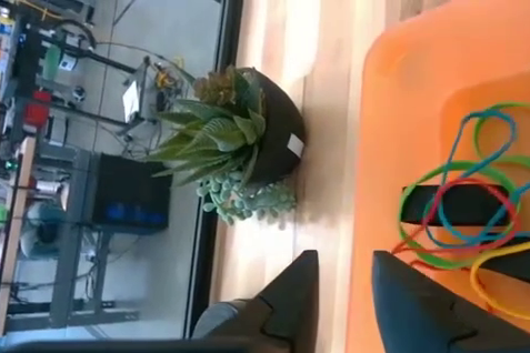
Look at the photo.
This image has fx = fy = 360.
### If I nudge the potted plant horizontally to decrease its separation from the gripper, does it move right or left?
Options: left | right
right

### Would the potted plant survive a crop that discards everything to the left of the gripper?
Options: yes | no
no

